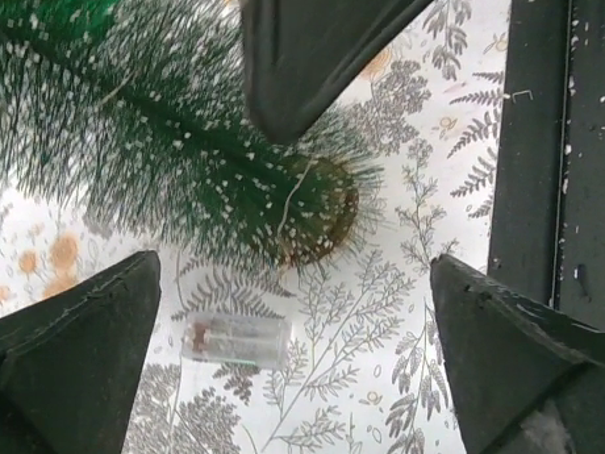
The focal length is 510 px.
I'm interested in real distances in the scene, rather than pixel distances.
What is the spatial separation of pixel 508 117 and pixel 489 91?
0.079 feet

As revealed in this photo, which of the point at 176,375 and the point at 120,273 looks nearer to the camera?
the point at 120,273

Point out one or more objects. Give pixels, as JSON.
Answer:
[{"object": "little clear box", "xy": [232, 341]}]

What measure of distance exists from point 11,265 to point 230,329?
23.2 centimetres

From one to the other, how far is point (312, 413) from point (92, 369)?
10.69 inches

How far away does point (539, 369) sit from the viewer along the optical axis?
84 millimetres

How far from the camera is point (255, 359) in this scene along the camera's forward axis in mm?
371

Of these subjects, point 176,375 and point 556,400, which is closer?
point 556,400

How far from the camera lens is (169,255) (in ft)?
1.367

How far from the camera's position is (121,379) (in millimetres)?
121

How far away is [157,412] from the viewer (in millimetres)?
385

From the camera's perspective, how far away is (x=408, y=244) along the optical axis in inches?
14.23

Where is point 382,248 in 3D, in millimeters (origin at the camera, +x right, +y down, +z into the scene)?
(56, 15, 366)

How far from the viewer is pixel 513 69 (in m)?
0.376

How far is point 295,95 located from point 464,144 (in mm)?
283

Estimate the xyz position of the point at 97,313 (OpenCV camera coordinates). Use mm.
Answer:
(-42, 18, 105)

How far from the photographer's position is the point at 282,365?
36.6 cm

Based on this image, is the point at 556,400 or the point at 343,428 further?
the point at 343,428
